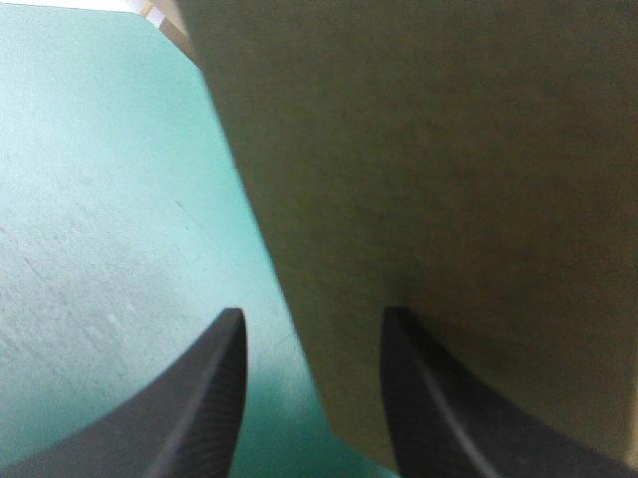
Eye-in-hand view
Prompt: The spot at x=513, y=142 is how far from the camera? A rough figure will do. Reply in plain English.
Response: Seen from the camera, the spot at x=513, y=142 lies at a depth of 0.08 meters.

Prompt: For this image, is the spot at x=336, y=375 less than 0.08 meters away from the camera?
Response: No

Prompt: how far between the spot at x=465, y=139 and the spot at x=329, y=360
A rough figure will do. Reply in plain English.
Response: Taking depth into account, the spot at x=465, y=139 and the spot at x=329, y=360 are 0.10 meters apart.

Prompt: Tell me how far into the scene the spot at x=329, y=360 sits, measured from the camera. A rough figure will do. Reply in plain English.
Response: The distance from the camera to the spot at x=329, y=360 is 0.16 meters.

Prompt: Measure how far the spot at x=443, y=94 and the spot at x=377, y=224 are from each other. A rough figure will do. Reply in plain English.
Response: The vector from the spot at x=443, y=94 to the spot at x=377, y=224 has a length of 0.04 meters.

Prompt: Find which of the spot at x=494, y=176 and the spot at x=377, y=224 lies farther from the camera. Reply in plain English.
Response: Comparing the spot at x=377, y=224 and the spot at x=494, y=176, the more distant object is the spot at x=377, y=224.

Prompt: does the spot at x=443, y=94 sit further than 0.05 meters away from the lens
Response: Yes

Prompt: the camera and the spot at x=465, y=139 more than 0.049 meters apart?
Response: Yes

